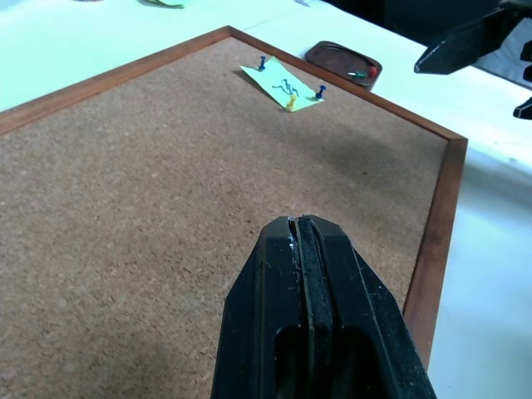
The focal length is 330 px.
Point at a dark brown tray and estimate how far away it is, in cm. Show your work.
Pixel: (342, 64)
Edges: (313, 47), (377, 78)
Span in pixels = sqrt((377 - 313)^2 + (78 - 47)^2) = 71 px
Physical span ≈ 8.8 cm
Distance from the camera = focal length * physical span / span in pixels = 330 * 8.8 / 71 = 40.9 cm
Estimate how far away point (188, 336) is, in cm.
14.3
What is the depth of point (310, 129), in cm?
27.9
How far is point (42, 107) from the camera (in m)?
0.220
